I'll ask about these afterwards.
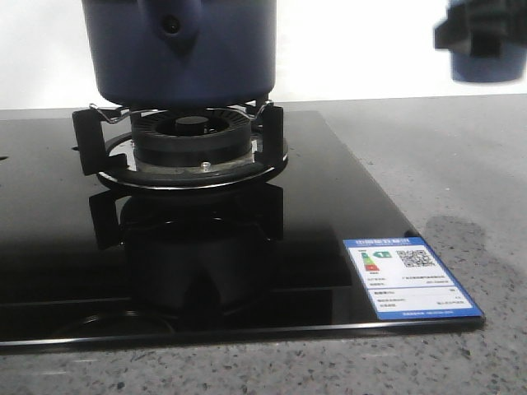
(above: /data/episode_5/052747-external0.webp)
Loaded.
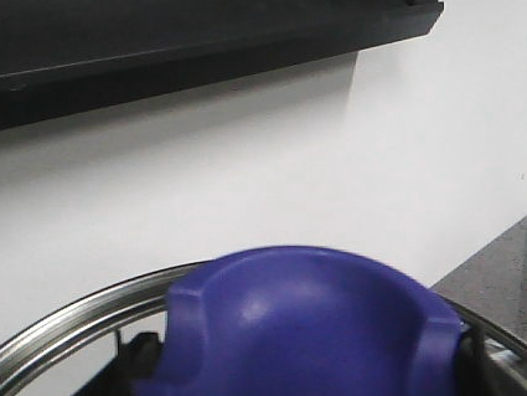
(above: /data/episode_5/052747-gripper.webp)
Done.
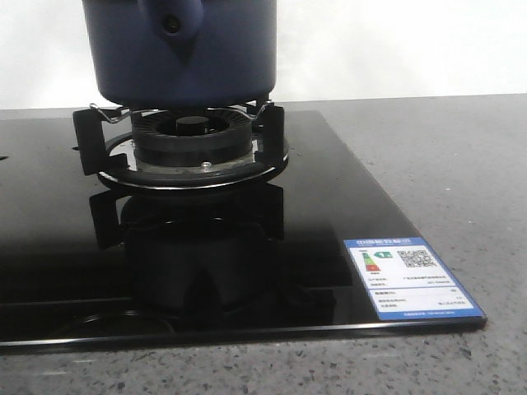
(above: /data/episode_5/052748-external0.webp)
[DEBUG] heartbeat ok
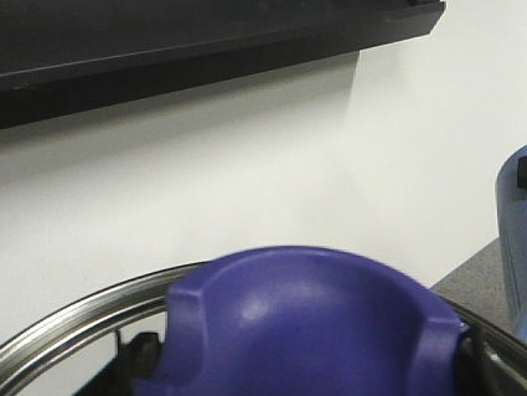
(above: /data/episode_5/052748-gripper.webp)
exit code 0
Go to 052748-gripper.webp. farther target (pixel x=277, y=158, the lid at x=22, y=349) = pixel x=277, y=158
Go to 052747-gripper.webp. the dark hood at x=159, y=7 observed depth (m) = 0.30
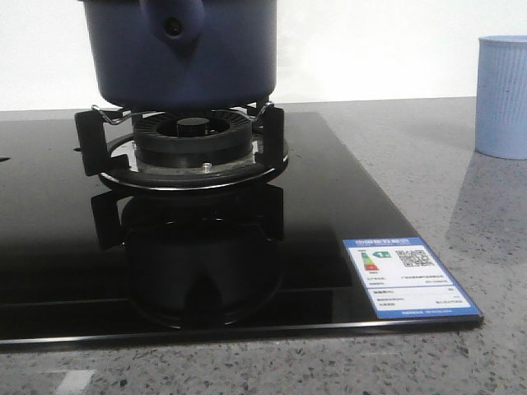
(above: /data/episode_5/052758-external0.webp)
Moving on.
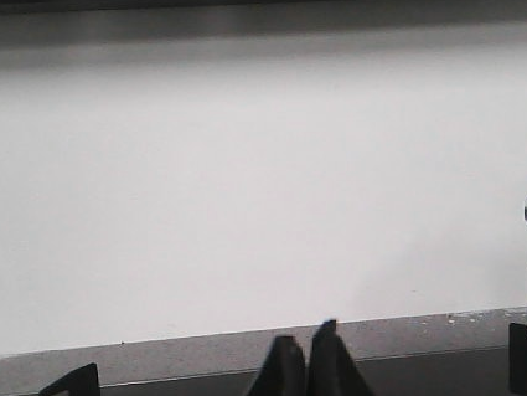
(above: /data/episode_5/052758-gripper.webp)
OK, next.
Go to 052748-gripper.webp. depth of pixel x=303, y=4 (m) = 0.36
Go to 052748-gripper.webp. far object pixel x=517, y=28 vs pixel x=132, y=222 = pixel x=517, y=28
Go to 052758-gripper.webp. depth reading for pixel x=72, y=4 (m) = 0.48
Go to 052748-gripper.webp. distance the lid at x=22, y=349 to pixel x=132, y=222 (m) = 0.22
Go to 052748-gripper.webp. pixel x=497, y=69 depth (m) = 0.67
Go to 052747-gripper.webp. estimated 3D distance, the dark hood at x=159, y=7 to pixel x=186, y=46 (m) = 0.02
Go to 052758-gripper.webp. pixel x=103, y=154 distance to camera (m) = 0.55
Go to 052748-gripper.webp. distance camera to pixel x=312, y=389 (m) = 0.12
